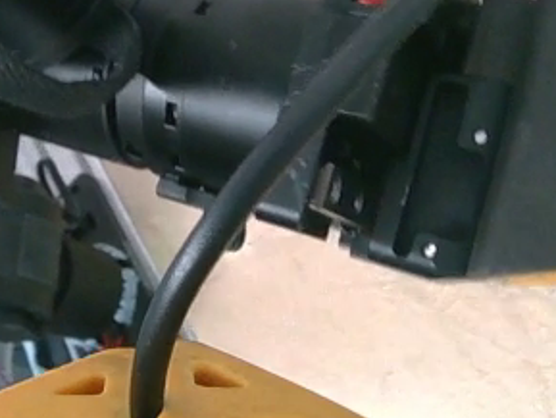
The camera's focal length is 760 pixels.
Determine whether the spot at pixel <176, 143> is positioned at a distance of less than 5 inches from the camera.
Answer:
No.
Determine whether the spot at pixel <212, 12> is positioned at a distance of less than 3 inches from the camera.
Answer:
No.
Determine whether the spot at pixel <441, 409> is positioned at a distance of less than 7 inches from the camera.
Answer:
No.
Determine whether the spot at pixel <52, 339> is positioned at a distance of less than 13 inches from the camera.
Answer:
No.
Determine whether the spot at pixel <533, 401> is positioned at a distance of less than 30 inches from the camera.
Answer:
Yes.
Determine whether the spot at pixel <403, 289> is positioned at a distance of less than 20 inches from the camera.
Answer:
Yes.
The spot at pixel <289, 26> is how far from the camera? Use inches. Tell me briefly.
Answer:
The spot at pixel <289, 26> sits about 6.7 inches away.
How long would a straight line from the spot at pixel <289, 26> to the spot at pixel <176, 143> be? Use inches. Tell me briefly.
Answer:
Estimated: 1.6 inches.
